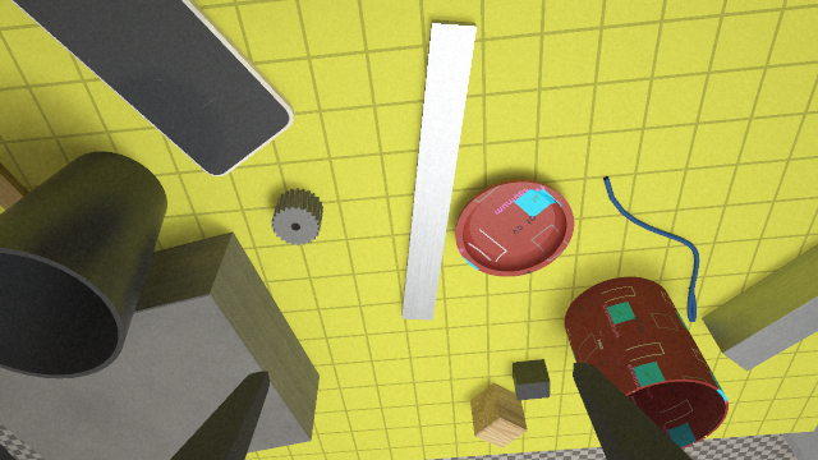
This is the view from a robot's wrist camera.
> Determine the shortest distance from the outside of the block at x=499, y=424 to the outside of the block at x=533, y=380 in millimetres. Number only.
13
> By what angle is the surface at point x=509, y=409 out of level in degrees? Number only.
90
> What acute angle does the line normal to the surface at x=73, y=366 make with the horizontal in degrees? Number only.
8
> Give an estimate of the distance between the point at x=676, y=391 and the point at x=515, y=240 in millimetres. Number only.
166
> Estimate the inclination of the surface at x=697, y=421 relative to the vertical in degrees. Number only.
0
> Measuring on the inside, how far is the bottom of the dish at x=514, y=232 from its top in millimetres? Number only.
9
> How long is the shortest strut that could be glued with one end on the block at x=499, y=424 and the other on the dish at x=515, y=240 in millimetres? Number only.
132
